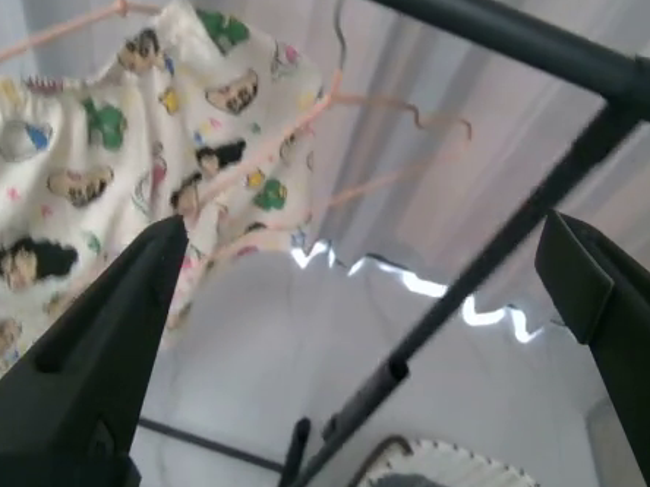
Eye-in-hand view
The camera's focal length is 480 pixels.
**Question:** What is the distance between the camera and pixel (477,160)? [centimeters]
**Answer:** 112.5cm

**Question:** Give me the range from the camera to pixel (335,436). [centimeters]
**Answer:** 72.5cm

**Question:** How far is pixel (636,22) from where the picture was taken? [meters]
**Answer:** 0.811m

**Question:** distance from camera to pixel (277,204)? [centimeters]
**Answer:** 59.0cm

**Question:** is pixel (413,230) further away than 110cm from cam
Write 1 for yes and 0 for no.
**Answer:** 1

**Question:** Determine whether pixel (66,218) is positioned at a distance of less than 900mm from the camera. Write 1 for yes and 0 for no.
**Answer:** 1

